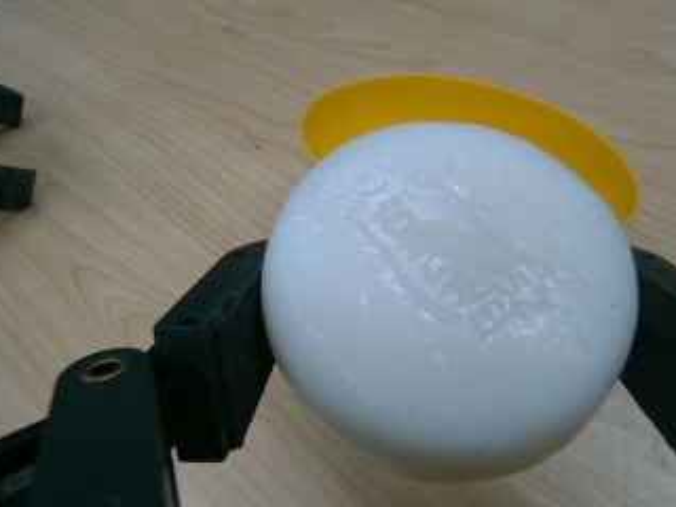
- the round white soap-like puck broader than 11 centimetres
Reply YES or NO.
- NO.
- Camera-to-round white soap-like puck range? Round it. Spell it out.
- Seven centimetres.
